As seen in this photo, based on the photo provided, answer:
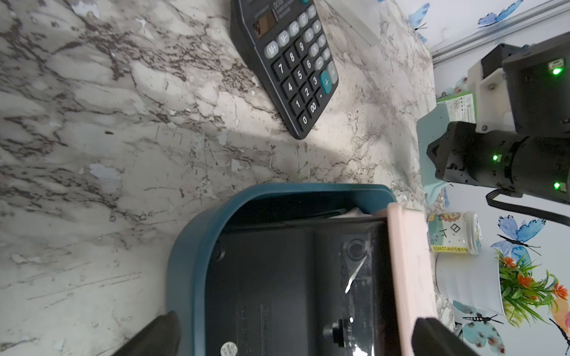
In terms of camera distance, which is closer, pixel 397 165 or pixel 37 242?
pixel 37 242

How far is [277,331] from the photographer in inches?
5.60

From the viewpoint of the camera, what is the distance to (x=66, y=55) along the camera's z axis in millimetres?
142

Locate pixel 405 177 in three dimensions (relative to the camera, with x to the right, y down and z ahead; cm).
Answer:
(23.1, -0.1, 47.5)

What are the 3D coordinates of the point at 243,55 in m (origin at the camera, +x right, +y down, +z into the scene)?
(-0.034, -0.097, 0.220)

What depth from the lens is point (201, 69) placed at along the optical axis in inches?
7.76

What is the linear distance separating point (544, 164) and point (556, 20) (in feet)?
2.265

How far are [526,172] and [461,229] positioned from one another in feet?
1.175

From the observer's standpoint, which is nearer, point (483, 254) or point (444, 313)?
point (483, 254)

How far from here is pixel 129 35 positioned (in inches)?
6.49

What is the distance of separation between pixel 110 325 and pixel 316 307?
0.375ft

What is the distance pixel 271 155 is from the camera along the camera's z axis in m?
0.238

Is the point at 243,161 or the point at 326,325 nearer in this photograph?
the point at 326,325

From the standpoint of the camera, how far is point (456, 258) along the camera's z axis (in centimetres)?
52.5

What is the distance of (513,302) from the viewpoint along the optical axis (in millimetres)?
462

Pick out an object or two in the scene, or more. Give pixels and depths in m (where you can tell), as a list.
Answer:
- teal storage box (196, 237)
- black calculator (285, 53): 0.232 m

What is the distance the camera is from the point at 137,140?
0.527 ft

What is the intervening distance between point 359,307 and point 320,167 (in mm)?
168
